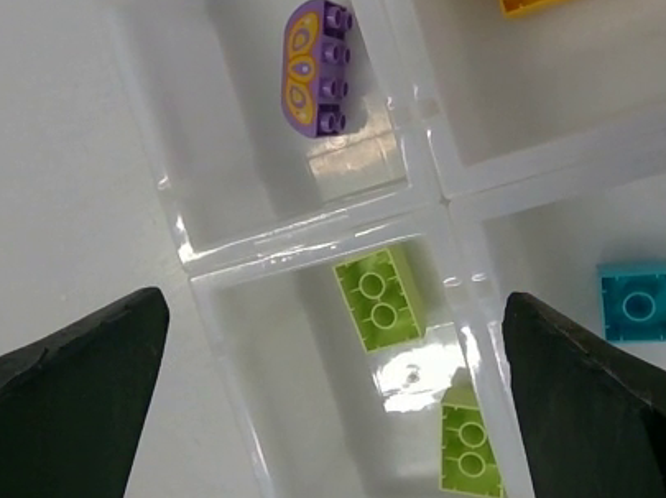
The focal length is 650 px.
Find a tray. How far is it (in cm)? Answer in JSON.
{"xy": [425, 171], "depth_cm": 24.0}
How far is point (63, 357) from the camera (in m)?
0.10
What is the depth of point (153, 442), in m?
0.40
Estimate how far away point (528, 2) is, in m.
0.27
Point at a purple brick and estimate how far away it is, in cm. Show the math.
Pixel: (318, 68)
Endpoints: (281, 65), (347, 69)
Apparent size = sqrt((347 - 281)**2 + (69 - 65)**2) = 66 px
Actual size ~ 3.1 cm
Depth = focal length * actual size / apparent size = 650 * 3.1 / 66 = 30.5 cm
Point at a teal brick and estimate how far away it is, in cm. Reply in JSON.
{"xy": [638, 301], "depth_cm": 28.0}
